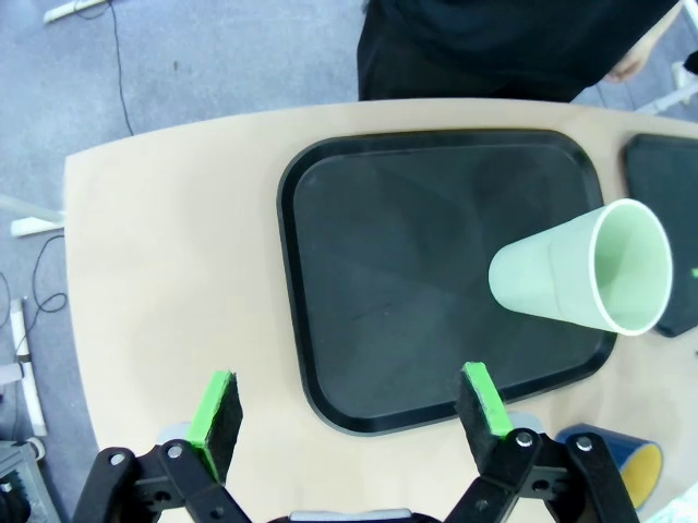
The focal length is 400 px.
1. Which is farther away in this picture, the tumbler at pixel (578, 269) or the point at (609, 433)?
That's the point at (609, 433).
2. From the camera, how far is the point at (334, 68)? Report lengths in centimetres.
I'd say 125.3 centimetres.
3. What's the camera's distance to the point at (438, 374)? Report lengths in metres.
0.348 metres, roughly.
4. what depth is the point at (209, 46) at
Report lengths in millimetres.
The depth is 1209 millimetres.
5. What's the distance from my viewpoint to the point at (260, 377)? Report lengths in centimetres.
About 33.2 centimetres from the camera.
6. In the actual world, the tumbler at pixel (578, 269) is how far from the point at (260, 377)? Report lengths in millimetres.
About 266 millimetres apart.
